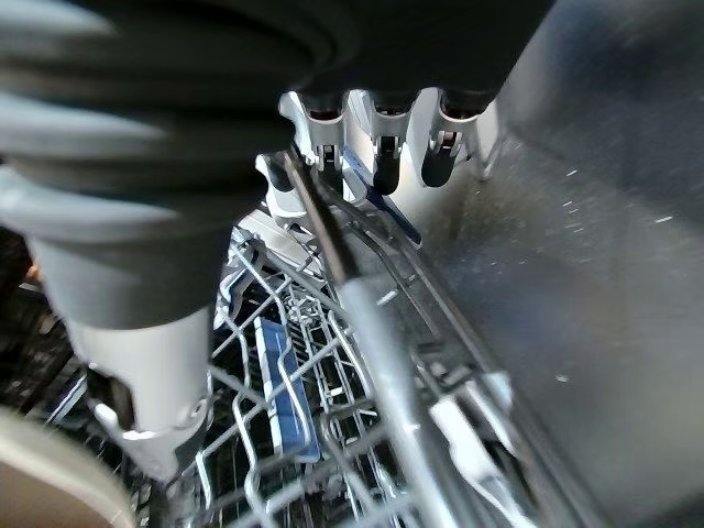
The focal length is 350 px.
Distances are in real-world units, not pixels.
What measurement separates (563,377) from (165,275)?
0.15 m

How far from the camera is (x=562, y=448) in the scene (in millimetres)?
138

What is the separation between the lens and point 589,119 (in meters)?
0.14

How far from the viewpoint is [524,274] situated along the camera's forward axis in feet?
0.53

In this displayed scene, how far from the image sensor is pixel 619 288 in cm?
12.4

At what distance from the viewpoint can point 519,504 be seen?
0.08 m

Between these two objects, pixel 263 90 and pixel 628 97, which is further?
pixel 628 97

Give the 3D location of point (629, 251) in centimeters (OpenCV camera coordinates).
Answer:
(10.3, -1.0, 12.2)

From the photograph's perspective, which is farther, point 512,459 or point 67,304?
point 512,459

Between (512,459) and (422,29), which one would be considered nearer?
(422,29)

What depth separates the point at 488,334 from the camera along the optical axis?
17.6cm

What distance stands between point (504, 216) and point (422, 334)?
95 mm

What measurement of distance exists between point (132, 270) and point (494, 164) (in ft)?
0.58

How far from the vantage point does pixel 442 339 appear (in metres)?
0.11

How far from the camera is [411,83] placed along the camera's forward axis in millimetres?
77

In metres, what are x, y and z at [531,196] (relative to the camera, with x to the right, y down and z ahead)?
(0.089, -0.038, 0.159)

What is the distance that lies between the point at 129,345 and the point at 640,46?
183mm

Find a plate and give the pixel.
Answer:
(44, 474)
